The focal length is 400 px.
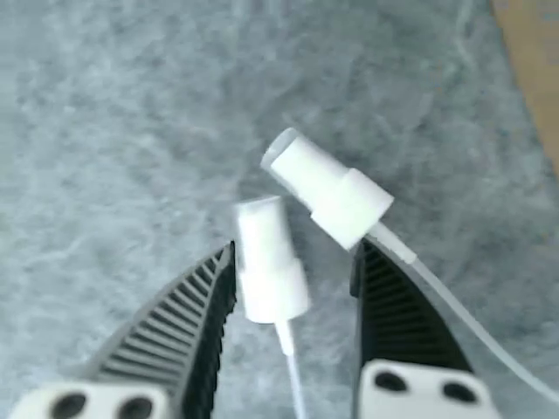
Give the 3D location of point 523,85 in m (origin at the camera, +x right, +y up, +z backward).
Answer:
(0.079, 0.038, -0.125)

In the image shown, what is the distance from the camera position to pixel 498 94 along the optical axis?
5.04 inches

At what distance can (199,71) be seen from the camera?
0.132 meters

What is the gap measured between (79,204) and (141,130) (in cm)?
3.5

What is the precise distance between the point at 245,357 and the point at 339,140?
0.281 feet

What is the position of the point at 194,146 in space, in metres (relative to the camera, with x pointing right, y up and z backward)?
(-0.027, 0.021, -0.138)

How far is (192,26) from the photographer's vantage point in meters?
0.130

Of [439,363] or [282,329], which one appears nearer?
[439,363]

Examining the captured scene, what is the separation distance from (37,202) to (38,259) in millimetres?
21

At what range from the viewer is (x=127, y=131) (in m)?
0.137

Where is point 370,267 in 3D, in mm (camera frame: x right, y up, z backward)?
(28, -17, -114)

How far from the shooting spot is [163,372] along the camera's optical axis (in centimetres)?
8.0

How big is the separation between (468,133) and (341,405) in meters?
0.109

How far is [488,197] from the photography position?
0.134 metres

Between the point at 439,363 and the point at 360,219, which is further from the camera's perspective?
the point at 360,219

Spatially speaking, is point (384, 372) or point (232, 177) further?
point (232, 177)

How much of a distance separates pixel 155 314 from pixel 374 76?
0.319 feet

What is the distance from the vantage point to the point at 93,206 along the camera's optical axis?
14.2 centimetres

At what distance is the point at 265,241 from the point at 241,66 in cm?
5.8

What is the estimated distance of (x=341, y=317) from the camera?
0.143 m

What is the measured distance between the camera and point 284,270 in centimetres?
13.5
